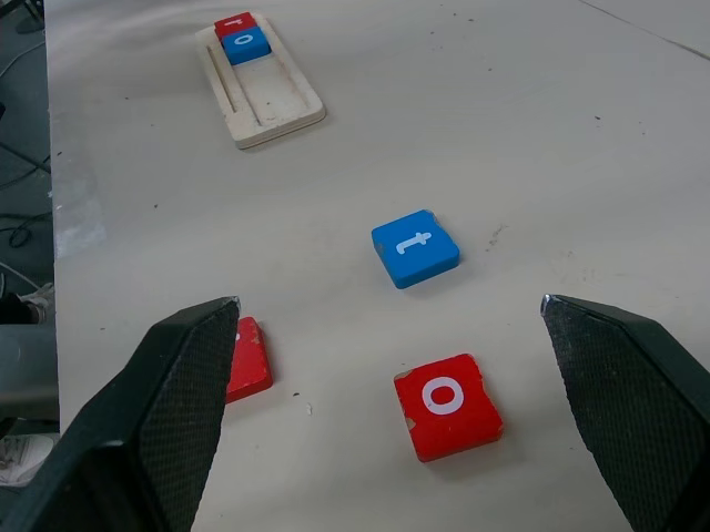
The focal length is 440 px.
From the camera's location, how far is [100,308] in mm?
204

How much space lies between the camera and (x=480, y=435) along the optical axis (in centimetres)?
13.6

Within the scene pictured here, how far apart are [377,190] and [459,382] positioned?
10.9 centimetres

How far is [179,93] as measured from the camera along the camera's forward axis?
0.31m

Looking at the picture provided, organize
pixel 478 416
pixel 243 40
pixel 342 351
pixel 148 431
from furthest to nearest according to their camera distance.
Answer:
pixel 243 40, pixel 342 351, pixel 478 416, pixel 148 431

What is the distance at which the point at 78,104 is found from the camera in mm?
330

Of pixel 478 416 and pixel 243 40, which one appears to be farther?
pixel 243 40

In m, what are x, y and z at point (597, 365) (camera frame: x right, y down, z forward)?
(0.046, 0.018, 0.080)

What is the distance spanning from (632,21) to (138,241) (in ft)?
1.07

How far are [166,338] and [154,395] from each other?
13 mm

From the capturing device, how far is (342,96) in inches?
10.85

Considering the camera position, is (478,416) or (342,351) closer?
(478,416)

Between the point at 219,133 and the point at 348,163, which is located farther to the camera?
the point at 219,133

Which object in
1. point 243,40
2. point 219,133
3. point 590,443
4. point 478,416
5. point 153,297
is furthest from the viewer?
point 243,40

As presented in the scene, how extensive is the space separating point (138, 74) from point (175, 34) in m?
0.06

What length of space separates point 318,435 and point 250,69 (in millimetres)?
264

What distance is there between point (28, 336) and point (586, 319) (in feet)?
1.57

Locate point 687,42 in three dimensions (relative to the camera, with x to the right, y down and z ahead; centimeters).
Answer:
(19.6, -13.0, 25.2)

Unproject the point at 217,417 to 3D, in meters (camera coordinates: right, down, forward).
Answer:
(-0.025, 0.029, 0.084)

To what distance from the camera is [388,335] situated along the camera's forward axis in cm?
17.1

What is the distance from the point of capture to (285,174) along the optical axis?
237mm

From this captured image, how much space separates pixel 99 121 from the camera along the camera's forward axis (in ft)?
1.01

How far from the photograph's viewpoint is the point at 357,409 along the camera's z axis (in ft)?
0.51
